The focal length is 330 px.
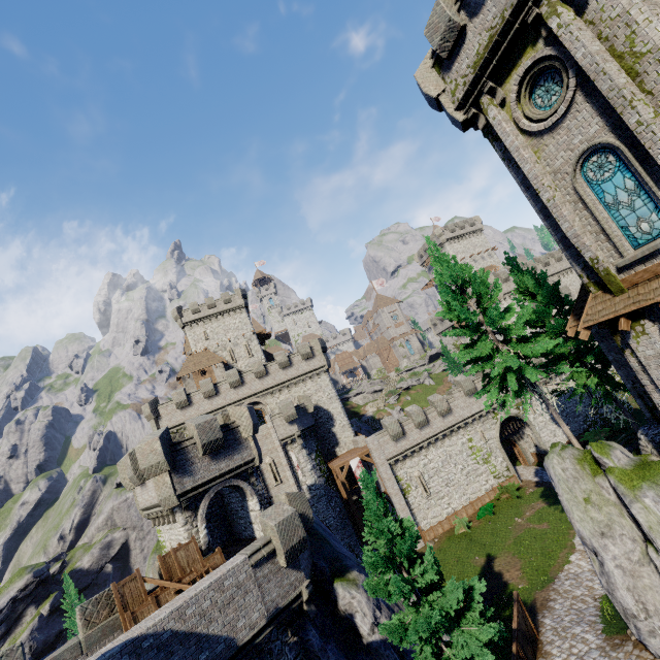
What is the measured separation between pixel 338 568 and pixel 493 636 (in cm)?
772

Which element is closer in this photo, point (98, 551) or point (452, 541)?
point (452, 541)

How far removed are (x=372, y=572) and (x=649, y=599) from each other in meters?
9.98

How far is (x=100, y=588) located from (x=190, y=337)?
49835 millimetres

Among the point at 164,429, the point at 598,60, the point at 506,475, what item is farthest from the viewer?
the point at 506,475

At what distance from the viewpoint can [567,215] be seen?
1272 cm

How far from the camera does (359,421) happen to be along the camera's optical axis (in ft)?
207

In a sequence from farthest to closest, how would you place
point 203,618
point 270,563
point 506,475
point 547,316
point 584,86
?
1. point 506,475
2. point 547,316
3. point 270,563
4. point 203,618
5. point 584,86

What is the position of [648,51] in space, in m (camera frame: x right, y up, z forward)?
(9.38, 8.22, 9.73)

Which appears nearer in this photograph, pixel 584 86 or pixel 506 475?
pixel 584 86

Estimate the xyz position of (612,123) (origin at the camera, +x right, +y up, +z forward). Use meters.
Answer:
(9.31, 6.83, 10.90)

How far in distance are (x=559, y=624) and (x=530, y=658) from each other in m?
2.89

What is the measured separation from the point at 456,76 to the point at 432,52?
2051mm

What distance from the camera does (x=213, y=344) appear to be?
5175 centimetres

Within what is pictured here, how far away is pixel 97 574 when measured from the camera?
196ft

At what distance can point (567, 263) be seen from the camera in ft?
183

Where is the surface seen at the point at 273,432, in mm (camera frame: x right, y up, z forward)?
(-5711, -10426, 33531)

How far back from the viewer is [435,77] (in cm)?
1580

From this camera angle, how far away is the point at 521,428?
128 feet

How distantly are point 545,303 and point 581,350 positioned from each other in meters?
3.26

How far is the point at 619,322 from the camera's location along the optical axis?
12242 millimetres

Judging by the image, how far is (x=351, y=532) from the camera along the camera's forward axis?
34.0 m

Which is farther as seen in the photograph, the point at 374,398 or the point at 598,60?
the point at 374,398
